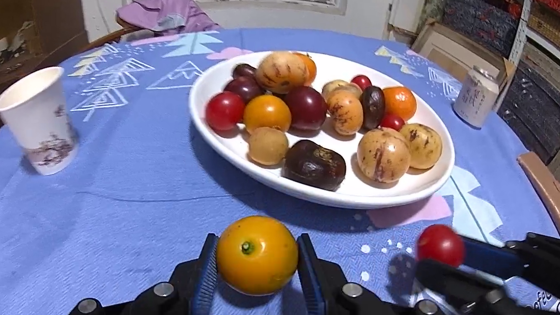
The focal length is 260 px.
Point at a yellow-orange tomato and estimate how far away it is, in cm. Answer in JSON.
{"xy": [256, 254], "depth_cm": 9.6}
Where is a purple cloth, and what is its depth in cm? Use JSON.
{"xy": [165, 13], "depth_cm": 81.1}
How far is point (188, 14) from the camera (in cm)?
82.1
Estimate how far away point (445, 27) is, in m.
0.957
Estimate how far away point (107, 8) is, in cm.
92.1
